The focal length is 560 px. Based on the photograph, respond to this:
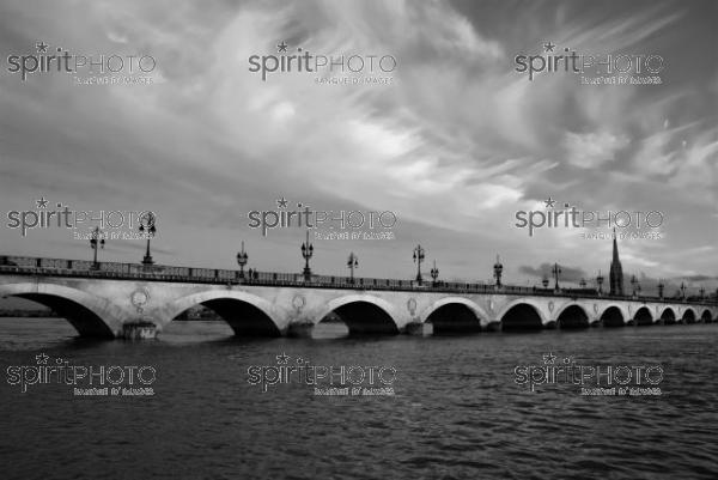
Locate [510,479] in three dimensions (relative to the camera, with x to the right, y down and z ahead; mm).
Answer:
(2670, 4221, 9867)

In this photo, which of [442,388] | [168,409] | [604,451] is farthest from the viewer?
[442,388]

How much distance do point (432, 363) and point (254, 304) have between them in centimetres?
1856

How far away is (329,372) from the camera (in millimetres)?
23328

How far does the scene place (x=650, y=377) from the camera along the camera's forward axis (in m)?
23.5

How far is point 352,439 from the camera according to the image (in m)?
12.4

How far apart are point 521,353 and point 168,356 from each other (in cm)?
2063

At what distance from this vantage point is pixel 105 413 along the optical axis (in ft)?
47.9

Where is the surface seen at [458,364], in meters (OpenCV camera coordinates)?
(4.96, 6.18, 27.77)

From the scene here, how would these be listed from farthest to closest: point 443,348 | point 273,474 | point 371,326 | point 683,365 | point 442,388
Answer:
1. point 371,326
2. point 443,348
3. point 683,365
4. point 442,388
5. point 273,474

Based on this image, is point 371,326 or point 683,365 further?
point 371,326

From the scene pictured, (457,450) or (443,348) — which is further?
(443,348)

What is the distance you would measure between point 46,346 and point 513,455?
1285 inches

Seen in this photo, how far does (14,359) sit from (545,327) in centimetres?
6592

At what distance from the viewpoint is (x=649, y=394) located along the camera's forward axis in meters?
19.1

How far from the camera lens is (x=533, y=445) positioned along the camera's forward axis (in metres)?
12.1

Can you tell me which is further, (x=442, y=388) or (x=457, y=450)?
(x=442, y=388)

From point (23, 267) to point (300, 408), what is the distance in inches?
931

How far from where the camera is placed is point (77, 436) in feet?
40.2

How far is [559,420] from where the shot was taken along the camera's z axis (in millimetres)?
14617

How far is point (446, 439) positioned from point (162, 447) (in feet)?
20.1

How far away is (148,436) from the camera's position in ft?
40.5

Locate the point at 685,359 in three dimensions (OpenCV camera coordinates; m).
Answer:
(18.50, 6.79, 31.73)
